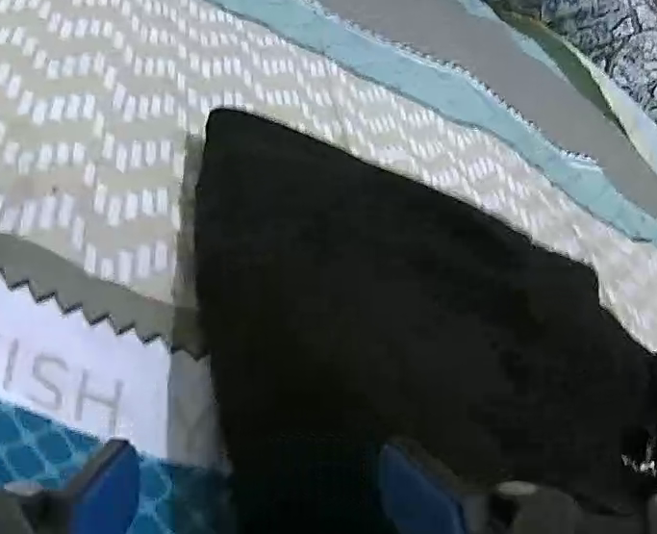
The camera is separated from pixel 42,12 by 30.4 cm.
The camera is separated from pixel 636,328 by 46.6 cm.
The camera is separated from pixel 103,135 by 27.8 cm.
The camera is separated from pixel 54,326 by 20.5 cm.
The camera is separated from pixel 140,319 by 22.8 cm.
